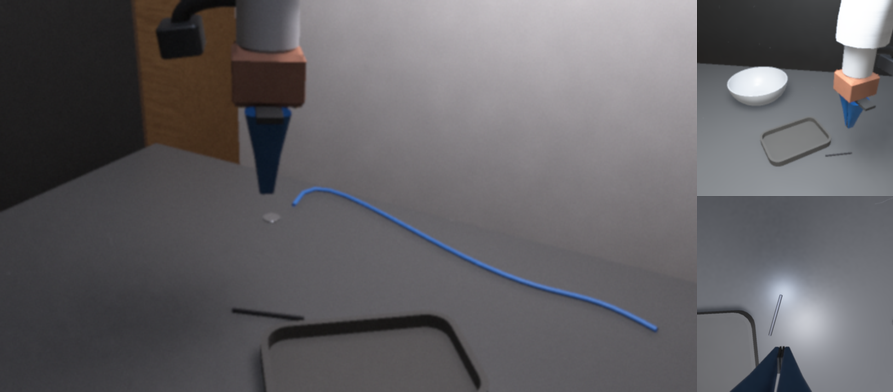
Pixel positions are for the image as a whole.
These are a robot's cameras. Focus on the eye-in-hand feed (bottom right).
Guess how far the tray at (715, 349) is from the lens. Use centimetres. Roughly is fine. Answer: about 24 centimetres
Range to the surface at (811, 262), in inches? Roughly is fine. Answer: about 9 inches
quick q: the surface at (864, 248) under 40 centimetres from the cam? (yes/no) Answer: yes
